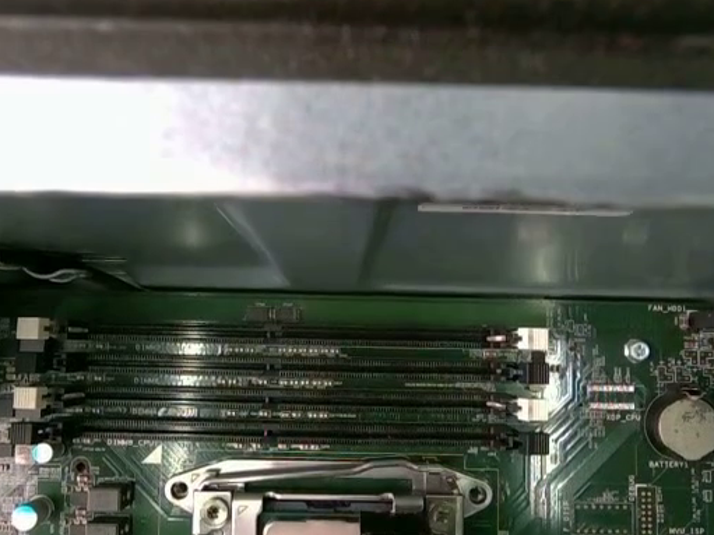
the surface at (688, 291) depth estimate - 17.1 centimeters.
round coin battery pixel - (682, 425)
